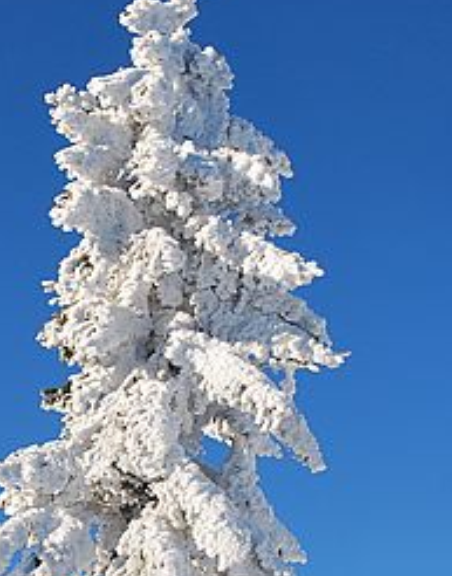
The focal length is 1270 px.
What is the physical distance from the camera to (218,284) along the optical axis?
67.2 feet

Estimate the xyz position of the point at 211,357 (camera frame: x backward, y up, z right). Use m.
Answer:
(-19.27, -1.05, -0.21)

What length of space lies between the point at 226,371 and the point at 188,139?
4.33m

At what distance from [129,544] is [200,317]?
3.93 m

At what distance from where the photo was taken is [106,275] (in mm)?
20708

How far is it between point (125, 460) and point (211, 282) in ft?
11.3

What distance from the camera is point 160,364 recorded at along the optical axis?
20.1m

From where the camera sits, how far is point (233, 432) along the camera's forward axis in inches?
784

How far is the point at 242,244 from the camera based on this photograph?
20.0m

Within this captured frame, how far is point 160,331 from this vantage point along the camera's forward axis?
67.3ft

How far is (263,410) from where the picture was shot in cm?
1904

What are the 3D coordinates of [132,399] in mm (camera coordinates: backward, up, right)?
(-19158, -1680, -1415)

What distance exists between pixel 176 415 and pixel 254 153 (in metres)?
4.94

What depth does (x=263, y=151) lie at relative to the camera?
21.5m

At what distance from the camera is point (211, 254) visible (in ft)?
67.6

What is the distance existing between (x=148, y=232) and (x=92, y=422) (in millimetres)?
3170

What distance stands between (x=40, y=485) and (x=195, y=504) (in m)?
2.40

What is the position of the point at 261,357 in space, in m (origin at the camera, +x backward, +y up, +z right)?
(-20.04, -1.09, 0.55)
